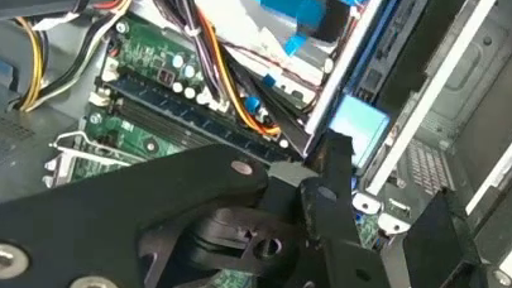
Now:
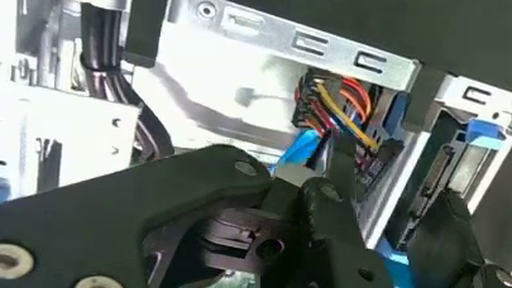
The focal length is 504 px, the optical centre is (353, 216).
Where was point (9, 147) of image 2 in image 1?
out of view
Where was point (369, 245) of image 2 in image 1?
[328, 84]
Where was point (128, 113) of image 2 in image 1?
out of view
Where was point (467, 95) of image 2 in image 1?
out of view
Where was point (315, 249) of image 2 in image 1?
on the gripper
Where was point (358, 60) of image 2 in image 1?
out of view
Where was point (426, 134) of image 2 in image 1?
out of view
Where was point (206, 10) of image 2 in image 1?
out of view
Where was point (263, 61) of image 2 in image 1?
out of view
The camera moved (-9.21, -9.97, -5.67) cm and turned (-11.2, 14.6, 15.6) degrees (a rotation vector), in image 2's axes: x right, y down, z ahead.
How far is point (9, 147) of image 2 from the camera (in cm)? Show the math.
In image 1: out of view, so can't triangulate
Depth ≈ 15.5 cm
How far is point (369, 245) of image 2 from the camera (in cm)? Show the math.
In image 1: (328, 84)
Lens distortion: small
Without the rotation = (328, 84) rotated by (11.2, -14.6, -15.6) degrees = (134, -7)
Shift in y = -7 - 245 = -252 px
Pixels from centre = -7 - 216 = -223 px
Depth = (focal length * move down - pixels from centre * move ahead) / shift = (504 * (-9.97) - (-223) * (-5.67)) / (-252) = (-5024.88 - 1264.41) / (-252) = -6289.29 / (-252) = 25.0 cm
